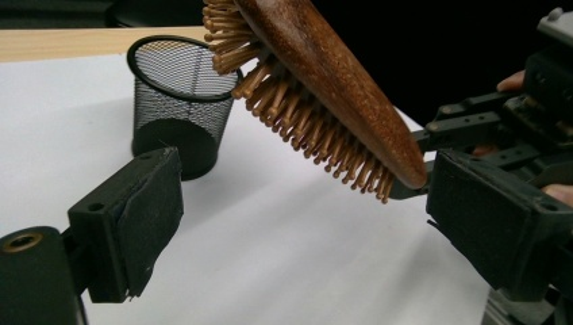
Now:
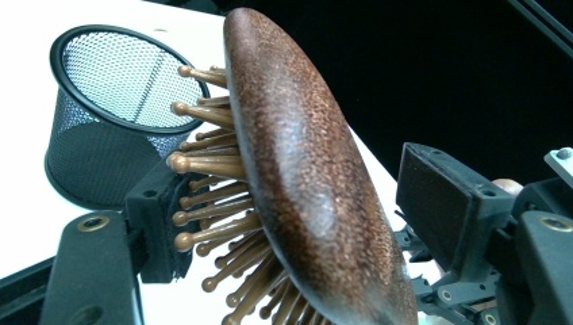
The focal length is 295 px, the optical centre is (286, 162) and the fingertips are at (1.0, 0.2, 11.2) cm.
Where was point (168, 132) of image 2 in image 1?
[218, 98]
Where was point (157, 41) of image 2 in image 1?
[195, 40]
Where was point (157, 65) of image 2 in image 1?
[199, 57]
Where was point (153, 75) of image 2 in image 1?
[197, 65]
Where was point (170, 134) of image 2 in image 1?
[220, 100]
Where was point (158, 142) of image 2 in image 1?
[213, 108]
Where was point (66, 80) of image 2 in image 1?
[140, 70]
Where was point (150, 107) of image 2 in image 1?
[200, 87]
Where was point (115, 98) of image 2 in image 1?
[174, 83]
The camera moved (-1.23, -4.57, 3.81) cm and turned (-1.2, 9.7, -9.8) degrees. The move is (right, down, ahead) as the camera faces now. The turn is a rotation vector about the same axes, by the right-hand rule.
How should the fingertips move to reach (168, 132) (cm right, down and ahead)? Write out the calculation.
Match in image 1: (218, 98)
Lens distortion: small
Without the rotation = (218, 98) rotated by (1.2, -9.7, 9.8) degrees = (176, 72)
Shift in y = 72 - 132 = -60 px
Pixels from centre = 72 - 162 = -90 px
Depth = (focal length · move down - pixels from centre · move ahead) / shift = (295 · (-4.57) - (-90) · 3.81) / (-60) = (-1348.15 - (-342.9)) / (-60) = -1005.25 / (-60) = 16.8 cm
Right of the camera = (x - centre x) · depth / focal length = (168 - 286) · 16.8 / 295 = -6.7 cm
Down from the camera = (y - centre y) · depth / focal length = (132 - 162) · 16.8 / 295 = -1.7 cm
Offset = (right, down, depth) - fingertips = (-6.7, -1.7, 16.8) - (1.0, 0.2, 11.2) = (-7.7, -1.9, 5.6) cm
If I closed now, would that point be between the fingertips? no
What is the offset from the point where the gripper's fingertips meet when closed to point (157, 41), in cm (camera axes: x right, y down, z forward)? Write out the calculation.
Match in image 1: (195, 40)
Lens distortion: small
Without the rotation = (195, 40) rotated by (1.2, -9.7, 9.8) degrees = (161, 5)
Shift in y = 5 - 41 = -36 px
Pixels from centre = 5 - 162 = -157 px
Depth = (focal length · move down - pixels from centre · move ahead) / shift = (295 · (-4.57) - (-157) · 3.81) / (-36) = (-1348.15 - (-598.17)) / (-36) = -749.98 / (-36) = 20.8 cm
Right of the camera = (x - centre x) · depth / focal length = (157 - 286) · 20.8 / 295 = -9.1 cm
Down from the camera = (y - centre y) · depth / focal length = (41 - 162) · 20.8 / 295 = -8.5 cm
Offset = (right, down, depth) - fingertips = (-9.1, -8.5, 20.8) - (1.0, 0.2, 11.2) = (-10.1, -8.7, 9.6) cm
If I closed now, would that point be between the fingertips? no
